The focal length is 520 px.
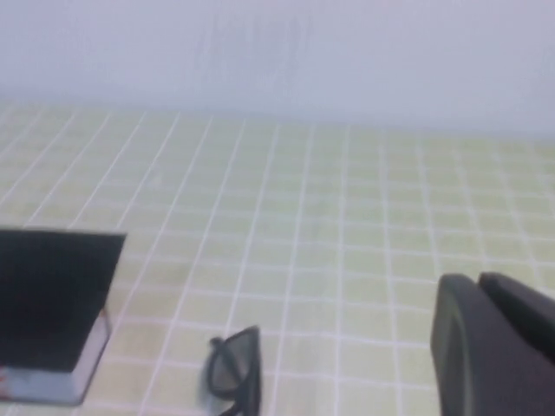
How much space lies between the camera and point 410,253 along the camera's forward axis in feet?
1.77

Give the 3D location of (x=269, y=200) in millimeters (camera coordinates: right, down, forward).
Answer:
(-1, -15, 604)

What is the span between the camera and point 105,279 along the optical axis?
417 millimetres

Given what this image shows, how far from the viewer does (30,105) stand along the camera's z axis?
77.3cm

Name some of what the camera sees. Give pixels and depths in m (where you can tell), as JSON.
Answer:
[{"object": "glasses", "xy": [236, 368]}, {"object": "case", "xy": [52, 303], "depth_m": 0.402}]

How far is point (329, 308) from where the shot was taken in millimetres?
475

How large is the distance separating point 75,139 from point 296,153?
11.54 inches

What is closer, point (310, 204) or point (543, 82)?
point (310, 204)

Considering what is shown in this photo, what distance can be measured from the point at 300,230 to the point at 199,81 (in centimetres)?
30.4

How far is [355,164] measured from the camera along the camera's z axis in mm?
672

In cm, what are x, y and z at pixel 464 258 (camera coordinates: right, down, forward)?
(19.8, 4.6, 53.6)

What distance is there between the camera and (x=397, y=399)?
404mm

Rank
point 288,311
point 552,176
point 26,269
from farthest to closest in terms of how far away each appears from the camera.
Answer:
point 552,176
point 288,311
point 26,269

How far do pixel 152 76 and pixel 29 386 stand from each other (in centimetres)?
48.7

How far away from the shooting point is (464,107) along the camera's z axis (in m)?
0.72

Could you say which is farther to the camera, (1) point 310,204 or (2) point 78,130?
(2) point 78,130

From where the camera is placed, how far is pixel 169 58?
72.7 centimetres

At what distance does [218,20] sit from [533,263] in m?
0.48
